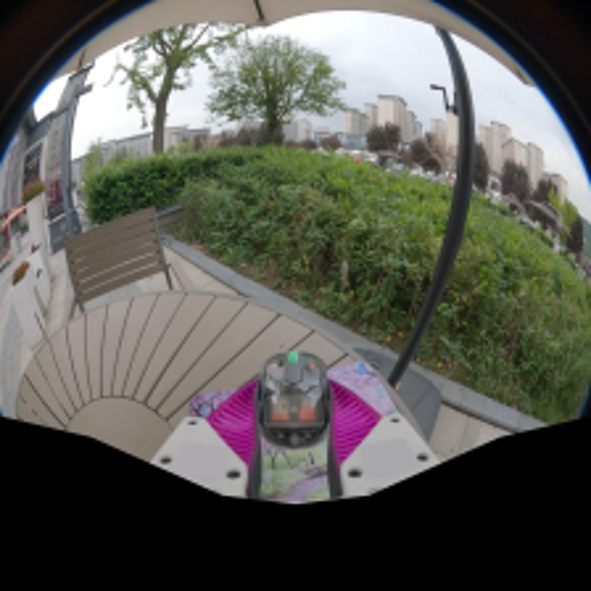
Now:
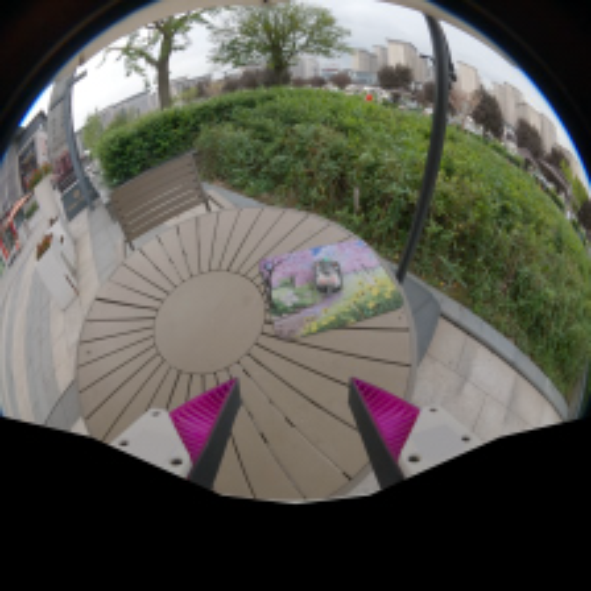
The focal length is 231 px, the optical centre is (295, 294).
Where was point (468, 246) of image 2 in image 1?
[469, 318]
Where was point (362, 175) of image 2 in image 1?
[352, 245]
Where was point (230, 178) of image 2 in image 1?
[209, 241]
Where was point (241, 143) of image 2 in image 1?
[223, 204]
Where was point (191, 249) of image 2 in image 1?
[110, 348]
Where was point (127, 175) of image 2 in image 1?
[108, 221]
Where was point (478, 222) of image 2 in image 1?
[482, 291]
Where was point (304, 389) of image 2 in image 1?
out of view
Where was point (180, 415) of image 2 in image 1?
on the gripper
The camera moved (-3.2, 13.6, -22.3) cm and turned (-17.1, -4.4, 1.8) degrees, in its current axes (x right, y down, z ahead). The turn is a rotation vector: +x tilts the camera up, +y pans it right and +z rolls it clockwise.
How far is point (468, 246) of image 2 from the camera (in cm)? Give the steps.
Match in image 1: (469, 318)
Lens distortion: too large to triangulate
Depth by eye: about 123.5 cm
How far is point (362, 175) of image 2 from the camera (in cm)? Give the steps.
Match in image 1: (352, 245)
Lens distortion: too large to triangulate
Depth by eye: about 155.3 cm
